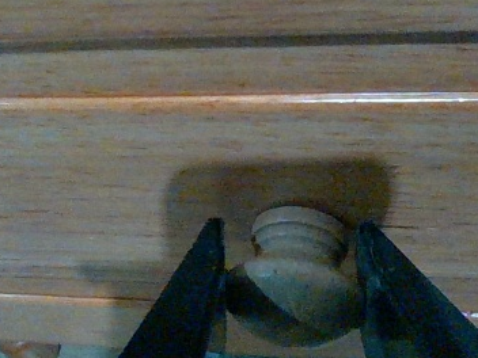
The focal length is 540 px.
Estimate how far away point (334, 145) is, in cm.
8.5
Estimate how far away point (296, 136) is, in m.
0.084
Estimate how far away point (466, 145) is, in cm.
8.3
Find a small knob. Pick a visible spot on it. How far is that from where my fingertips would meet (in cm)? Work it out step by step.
Where the fingertips would meet: at (288, 241), depth ≈ 10.2 cm
Small knob: at (291, 296), depth ≈ 8.7 cm
Forward = object depth - fingertip depth = 8.7 - 10.2 = -1.5 cm
Right of the fingertips ≈ -0.1 cm
Down from the fingertips ≈ 0.6 cm
Distance = √(forward² + right² + down²) = √((-1.5)² + (-0.1)² + 0.6²) = 1.6 cm
